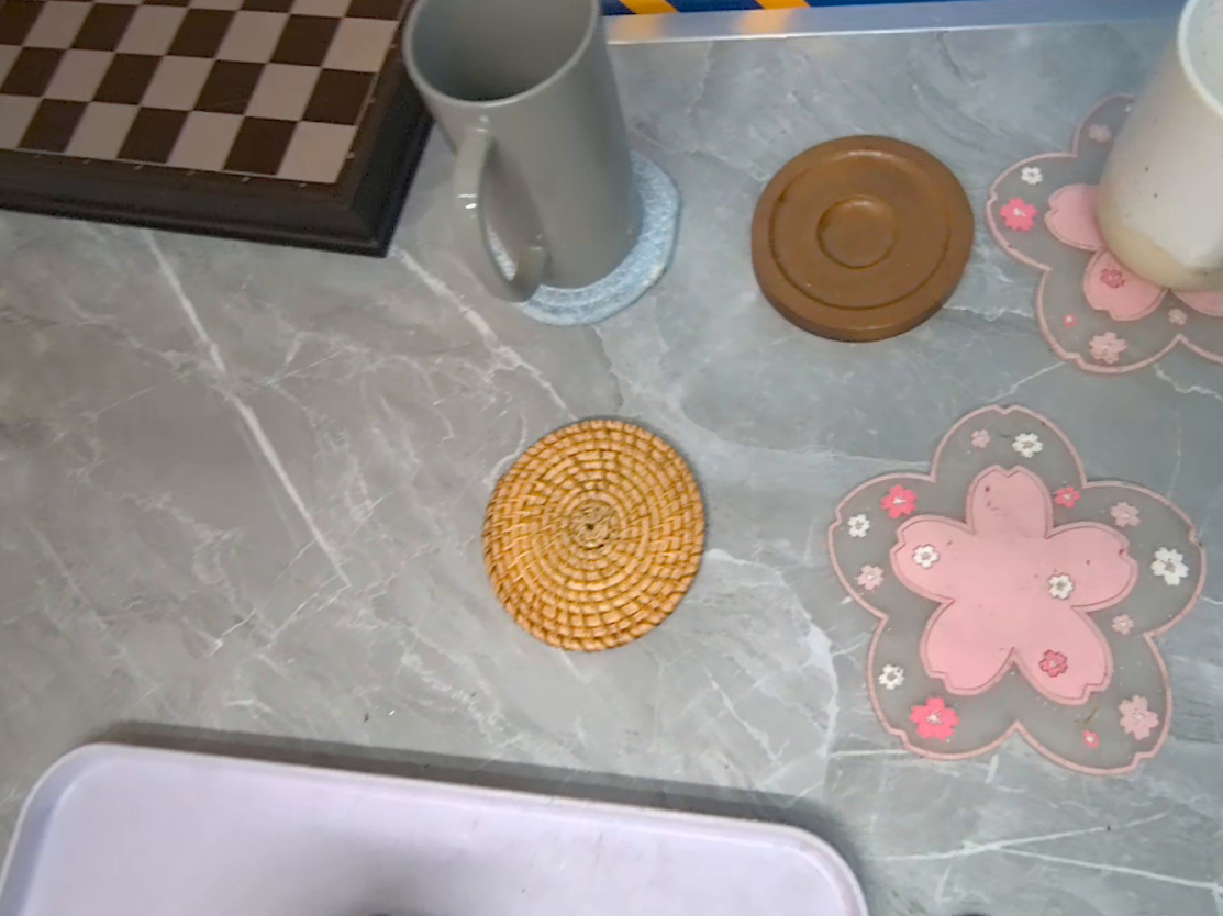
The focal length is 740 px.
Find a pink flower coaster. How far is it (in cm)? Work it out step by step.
Location: (1023, 576)
Opposite edges: (835, 569), (1193, 603)
Size in pixels = sqrt((1193 - 835)**2 + (603 - 569)**2) = 360 px
Physical size ~ 14.8 cm
Depth = focal length * physical size / size in pixels = 740 * 14.8 / 360 = 30.4 cm
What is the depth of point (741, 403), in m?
0.367
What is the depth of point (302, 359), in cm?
40.9
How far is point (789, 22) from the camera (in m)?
0.441
